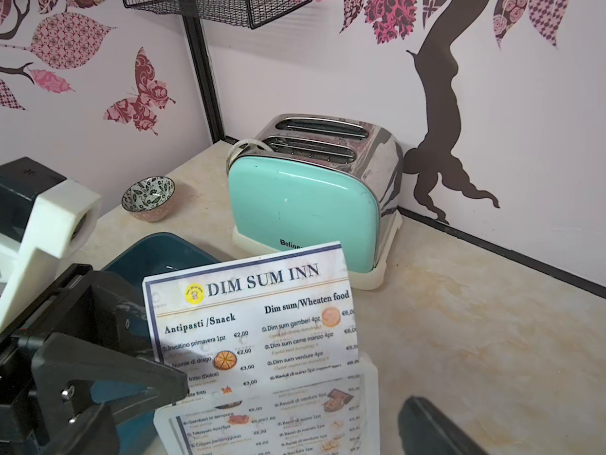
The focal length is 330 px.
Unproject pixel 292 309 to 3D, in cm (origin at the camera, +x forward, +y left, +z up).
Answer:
(22.0, 0.8, -5.1)

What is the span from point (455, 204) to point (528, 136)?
0.150m

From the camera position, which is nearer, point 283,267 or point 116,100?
point 283,267

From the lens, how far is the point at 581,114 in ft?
1.582

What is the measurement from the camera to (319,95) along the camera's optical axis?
693 millimetres

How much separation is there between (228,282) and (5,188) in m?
0.126

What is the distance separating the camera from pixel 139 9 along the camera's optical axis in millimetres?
697

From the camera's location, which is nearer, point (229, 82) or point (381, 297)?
point (381, 297)

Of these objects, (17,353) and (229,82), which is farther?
(229,82)

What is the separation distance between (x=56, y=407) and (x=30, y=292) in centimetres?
6.3

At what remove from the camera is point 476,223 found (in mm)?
639

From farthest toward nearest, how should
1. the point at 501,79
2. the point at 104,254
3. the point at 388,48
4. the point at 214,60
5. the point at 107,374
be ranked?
the point at 214,60 > the point at 104,254 > the point at 388,48 > the point at 501,79 > the point at 107,374

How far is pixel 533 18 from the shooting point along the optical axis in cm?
45.8

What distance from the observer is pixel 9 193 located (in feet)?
0.458

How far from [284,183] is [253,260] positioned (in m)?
0.275

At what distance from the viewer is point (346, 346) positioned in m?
0.236

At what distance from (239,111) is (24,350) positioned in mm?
792

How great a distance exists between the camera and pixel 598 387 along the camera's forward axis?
1.437 ft

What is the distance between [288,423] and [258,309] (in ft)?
0.320

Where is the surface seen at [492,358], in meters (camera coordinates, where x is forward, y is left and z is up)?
(0.465, -0.244, -0.161)

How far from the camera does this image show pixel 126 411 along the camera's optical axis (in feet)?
0.596

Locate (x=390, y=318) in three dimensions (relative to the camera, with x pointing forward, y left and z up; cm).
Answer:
(50.8, -12.5, -12.7)

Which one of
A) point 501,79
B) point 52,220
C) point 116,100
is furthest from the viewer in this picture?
point 116,100
